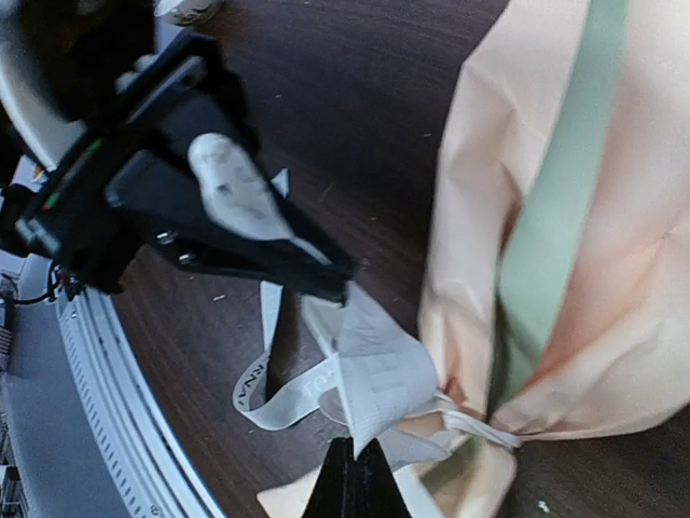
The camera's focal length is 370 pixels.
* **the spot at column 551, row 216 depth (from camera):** 102 mm
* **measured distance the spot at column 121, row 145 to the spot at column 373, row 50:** 261 mm
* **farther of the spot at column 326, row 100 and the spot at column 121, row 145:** the spot at column 326, row 100
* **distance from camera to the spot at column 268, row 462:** 225 mm
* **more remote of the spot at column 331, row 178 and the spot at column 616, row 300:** the spot at column 331, row 178
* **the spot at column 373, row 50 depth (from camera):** 289 mm
